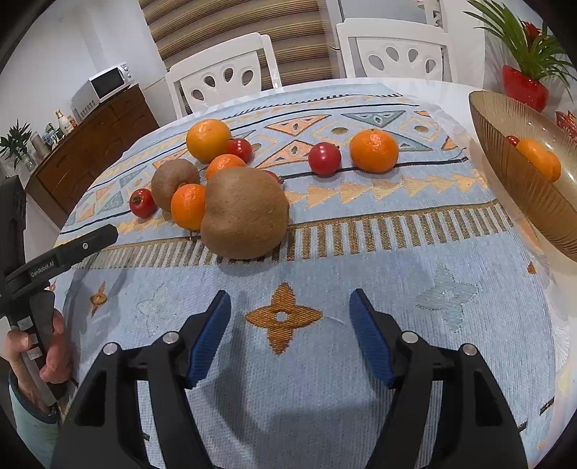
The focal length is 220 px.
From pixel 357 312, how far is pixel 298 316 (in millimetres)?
37

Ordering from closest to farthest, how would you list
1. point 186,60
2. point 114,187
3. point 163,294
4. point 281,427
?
point 281,427 → point 163,294 → point 114,187 → point 186,60

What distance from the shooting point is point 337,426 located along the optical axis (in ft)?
0.258

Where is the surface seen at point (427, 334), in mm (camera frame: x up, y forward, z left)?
(-51, 95, -75)

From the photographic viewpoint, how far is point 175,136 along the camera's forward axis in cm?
34.1

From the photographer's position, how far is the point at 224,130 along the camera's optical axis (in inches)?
9.25

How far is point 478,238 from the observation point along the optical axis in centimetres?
11.6

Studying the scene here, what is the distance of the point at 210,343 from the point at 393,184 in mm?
169

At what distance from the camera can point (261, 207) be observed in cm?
12.8

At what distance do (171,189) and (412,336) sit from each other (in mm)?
207

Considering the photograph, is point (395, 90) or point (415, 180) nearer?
point (415, 180)

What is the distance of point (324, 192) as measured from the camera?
0.578ft

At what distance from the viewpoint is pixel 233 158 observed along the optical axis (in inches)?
7.01

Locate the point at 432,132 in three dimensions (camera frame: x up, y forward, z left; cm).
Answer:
(12.2, 19.5, -16.5)

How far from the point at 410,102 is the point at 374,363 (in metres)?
0.329

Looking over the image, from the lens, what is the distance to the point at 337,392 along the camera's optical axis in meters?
0.091

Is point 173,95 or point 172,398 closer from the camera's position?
point 172,398
